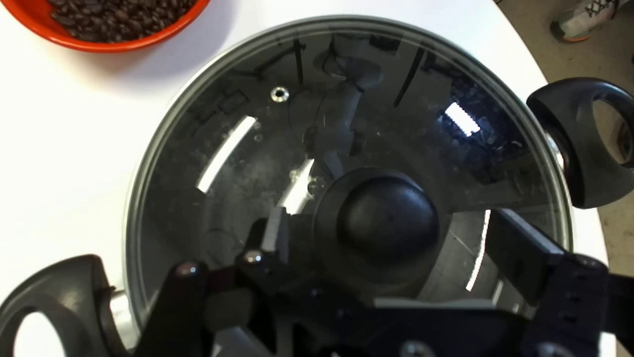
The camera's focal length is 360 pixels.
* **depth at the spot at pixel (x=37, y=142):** 292 mm.
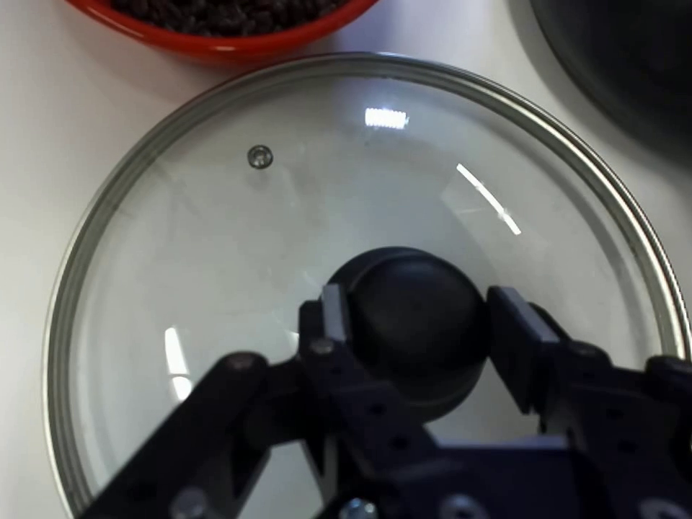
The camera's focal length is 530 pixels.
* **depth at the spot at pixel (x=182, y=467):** 88 mm.
